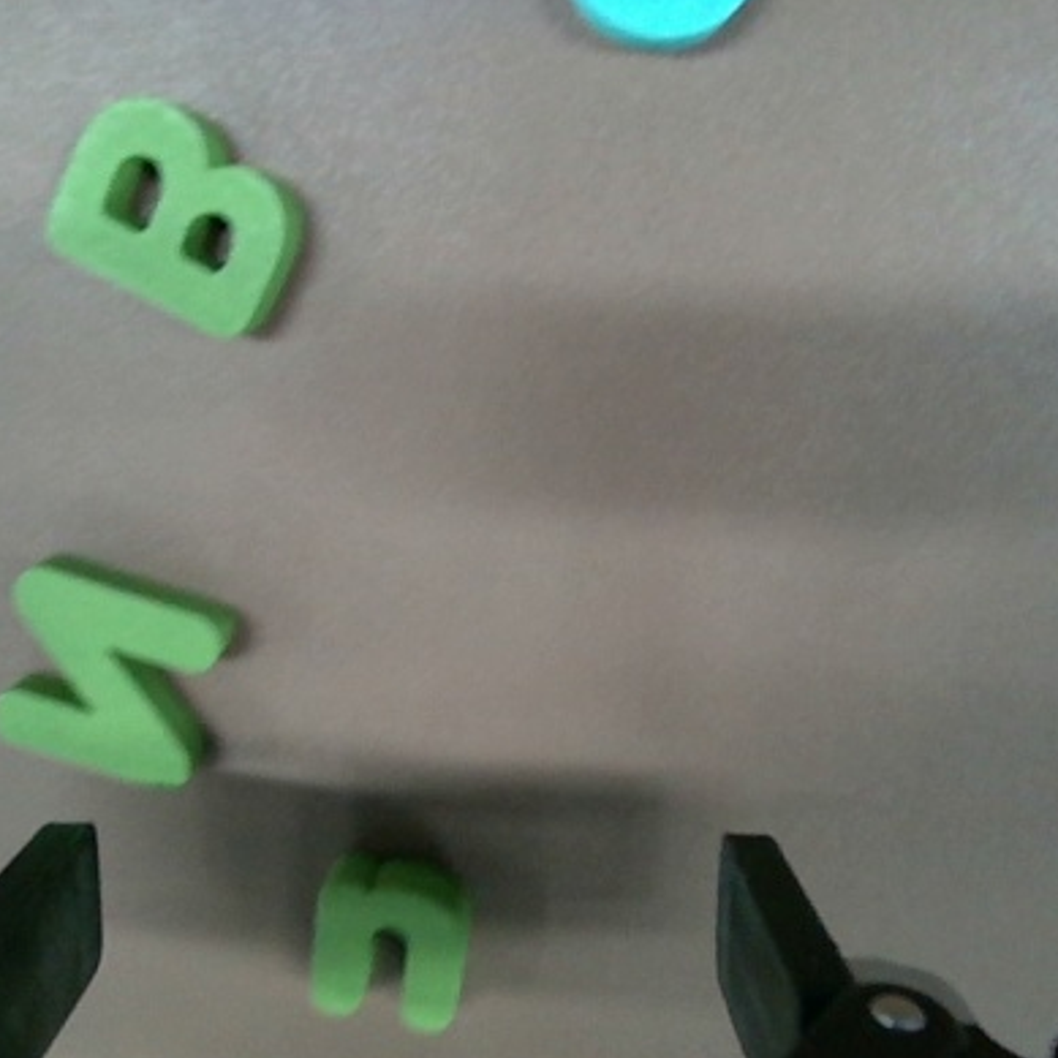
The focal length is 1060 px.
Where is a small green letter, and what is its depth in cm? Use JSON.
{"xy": [436, 942], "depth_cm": 16.1}
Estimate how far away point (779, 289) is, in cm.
14.3
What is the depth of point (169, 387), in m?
0.153
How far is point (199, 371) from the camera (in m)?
0.152
